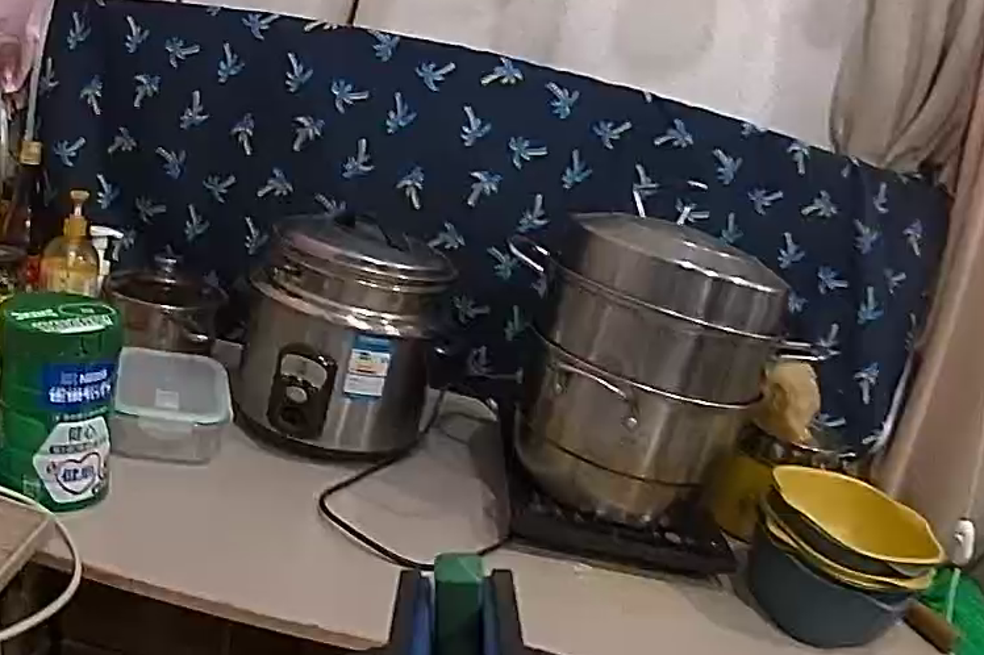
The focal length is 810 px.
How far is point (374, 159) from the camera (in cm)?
113.3
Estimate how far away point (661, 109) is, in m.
1.103
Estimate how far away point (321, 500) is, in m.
0.868
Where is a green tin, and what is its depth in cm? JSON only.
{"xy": [53, 400], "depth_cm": 66.4}
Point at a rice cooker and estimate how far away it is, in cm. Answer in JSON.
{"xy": [338, 342], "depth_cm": 90.9}
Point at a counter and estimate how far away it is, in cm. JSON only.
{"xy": [246, 539], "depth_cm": 77.1}
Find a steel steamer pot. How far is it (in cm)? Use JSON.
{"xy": [655, 367], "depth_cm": 84.2}
